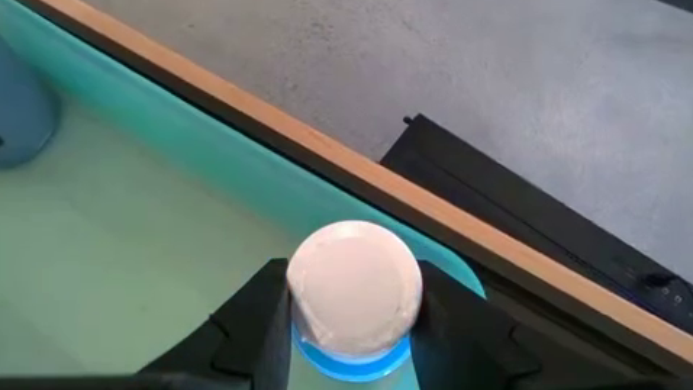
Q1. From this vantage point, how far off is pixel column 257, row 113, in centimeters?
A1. 18.9 centimeters.

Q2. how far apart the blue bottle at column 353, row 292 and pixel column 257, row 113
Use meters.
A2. 0.119 meters.

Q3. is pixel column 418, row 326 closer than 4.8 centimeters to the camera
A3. No.

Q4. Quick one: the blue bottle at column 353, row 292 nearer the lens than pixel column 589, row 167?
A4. Yes.

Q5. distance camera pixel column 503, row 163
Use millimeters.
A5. 1154 millimeters.

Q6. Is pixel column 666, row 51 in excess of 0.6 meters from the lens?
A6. Yes.

